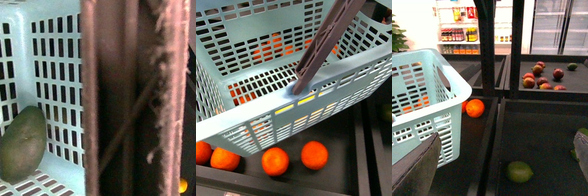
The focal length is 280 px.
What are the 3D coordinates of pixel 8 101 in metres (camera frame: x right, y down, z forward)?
(-0.111, 0.003, 0.341)

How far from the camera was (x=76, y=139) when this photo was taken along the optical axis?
0.32m

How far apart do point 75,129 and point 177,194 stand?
0.830 feet

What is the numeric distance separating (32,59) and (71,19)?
0.08 metres

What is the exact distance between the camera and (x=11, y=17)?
1.049 ft

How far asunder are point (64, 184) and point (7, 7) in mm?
213

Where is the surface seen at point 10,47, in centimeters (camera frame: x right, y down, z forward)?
(-10.4, -6.2, 33.1)

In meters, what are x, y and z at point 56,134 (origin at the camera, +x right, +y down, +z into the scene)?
(-0.051, 0.044, 0.339)

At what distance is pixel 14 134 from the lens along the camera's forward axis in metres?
0.32

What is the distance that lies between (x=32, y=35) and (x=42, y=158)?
0.15 m

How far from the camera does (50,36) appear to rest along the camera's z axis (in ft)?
0.99

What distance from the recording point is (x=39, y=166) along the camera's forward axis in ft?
1.16

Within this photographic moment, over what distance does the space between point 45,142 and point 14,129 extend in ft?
0.14

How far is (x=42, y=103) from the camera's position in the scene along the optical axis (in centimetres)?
34.4

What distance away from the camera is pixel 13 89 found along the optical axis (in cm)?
34.2

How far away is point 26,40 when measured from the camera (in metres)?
0.33

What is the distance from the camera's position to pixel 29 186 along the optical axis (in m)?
0.32
